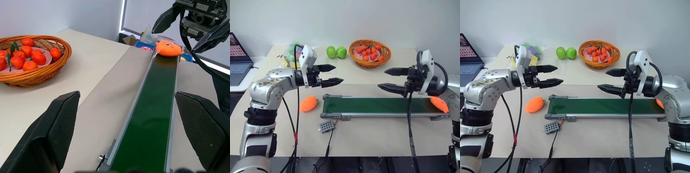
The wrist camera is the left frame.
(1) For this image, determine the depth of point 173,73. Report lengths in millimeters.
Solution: That's 424 millimeters.
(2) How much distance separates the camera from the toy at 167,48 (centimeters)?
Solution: Roughly 49 centimeters.
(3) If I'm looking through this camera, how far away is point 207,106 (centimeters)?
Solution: Its depth is about 7 centimeters.
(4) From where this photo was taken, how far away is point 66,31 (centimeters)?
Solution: I'd estimate 75 centimeters.
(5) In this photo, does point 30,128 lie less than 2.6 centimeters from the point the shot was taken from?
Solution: No
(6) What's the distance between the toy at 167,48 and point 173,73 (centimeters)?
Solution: They're about 12 centimeters apart.
